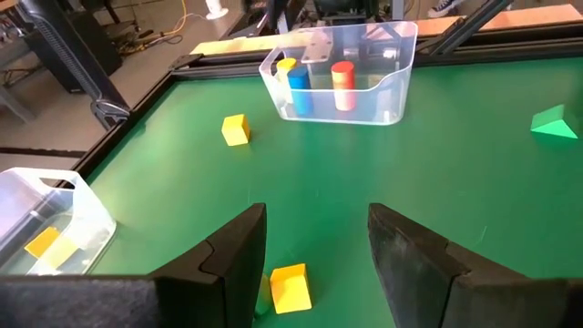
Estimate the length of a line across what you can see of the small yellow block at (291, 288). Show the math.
Real size ≈ 3.2 cm
Opposite edges: (271, 291), (308, 286)
Apparent size = √((308 − 271)² + (291 − 286)²) = 37 px
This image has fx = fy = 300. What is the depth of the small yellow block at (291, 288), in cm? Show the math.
Distance from the camera = focal length × real size / apparent size = 300 × 3.2 / 37 = 25.9 cm
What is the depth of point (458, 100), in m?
0.391
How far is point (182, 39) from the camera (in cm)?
348.5
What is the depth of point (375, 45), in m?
0.441
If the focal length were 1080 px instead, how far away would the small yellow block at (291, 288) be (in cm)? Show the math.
Distance from the camera = focal length × real size / apparent size = 1080 × 3.2 / 37 = 93.4 cm
